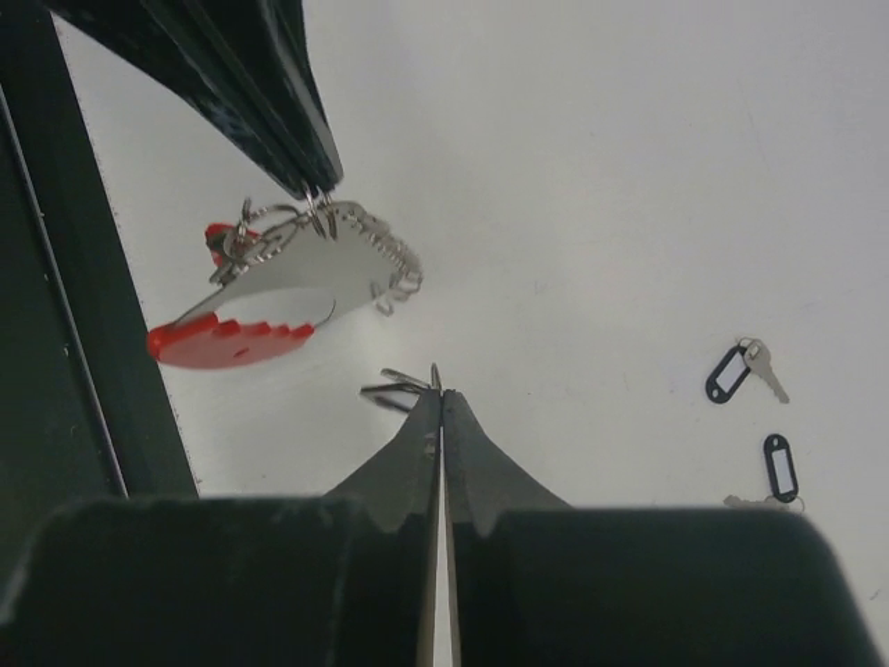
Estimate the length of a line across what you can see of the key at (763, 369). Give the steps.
Actual size ≈ 4.9 cm
Edges: (750, 342), (779, 401)
Size in the image = √((779 - 750)² + (401 - 342)²) = 66 px
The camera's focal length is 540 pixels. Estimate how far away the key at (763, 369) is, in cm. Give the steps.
Depth = focal length · actual size / size in the image = 540 · 4.9 / 66 = 40.1 cm
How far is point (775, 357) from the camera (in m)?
0.394
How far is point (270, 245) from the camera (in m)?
0.146
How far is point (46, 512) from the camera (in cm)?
26.8
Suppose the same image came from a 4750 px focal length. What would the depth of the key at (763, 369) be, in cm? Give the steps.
Depth = focal length · actual size / size in the image = 4750 · 4.9 / 66 = 352.7 cm
